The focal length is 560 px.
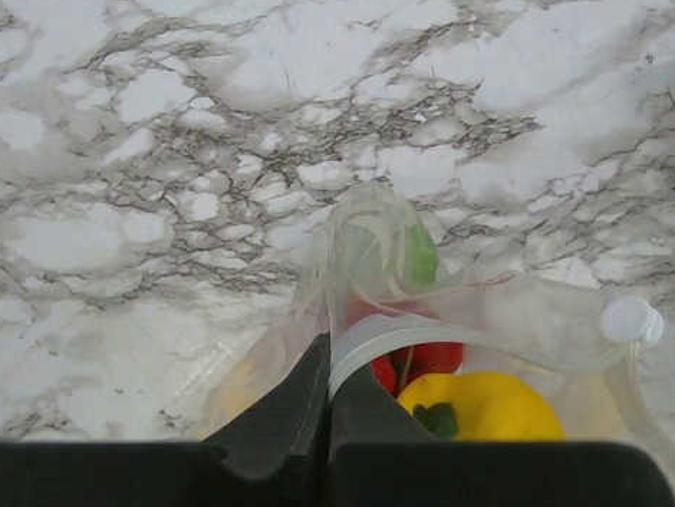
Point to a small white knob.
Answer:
(629, 321)

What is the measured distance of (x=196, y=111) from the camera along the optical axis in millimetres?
431

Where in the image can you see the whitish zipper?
[362,342]

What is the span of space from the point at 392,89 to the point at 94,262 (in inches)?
9.91

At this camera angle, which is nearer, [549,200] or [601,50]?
[549,200]

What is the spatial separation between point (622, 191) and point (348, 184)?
20.1 centimetres

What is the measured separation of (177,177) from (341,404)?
35.4cm

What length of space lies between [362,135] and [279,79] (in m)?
0.078

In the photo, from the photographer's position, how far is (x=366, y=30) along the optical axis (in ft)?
1.449

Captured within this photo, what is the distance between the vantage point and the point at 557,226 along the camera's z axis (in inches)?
15.67

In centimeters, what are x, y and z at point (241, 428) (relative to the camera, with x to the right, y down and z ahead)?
(-1.4, 2.7, 8.5)

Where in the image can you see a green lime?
(417, 253)

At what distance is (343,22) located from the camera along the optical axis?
444mm

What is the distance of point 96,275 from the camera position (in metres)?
0.404

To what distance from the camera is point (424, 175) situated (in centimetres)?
41.1

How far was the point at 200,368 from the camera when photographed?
38.5 centimetres

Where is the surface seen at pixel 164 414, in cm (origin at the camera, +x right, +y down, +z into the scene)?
(-11.6, 10.8, 37.9)

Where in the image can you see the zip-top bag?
(648, 430)

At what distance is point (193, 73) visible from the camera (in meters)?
0.439

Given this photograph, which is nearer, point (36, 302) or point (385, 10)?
point (36, 302)

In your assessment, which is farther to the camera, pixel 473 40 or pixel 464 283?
pixel 473 40

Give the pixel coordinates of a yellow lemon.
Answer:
(481, 407)
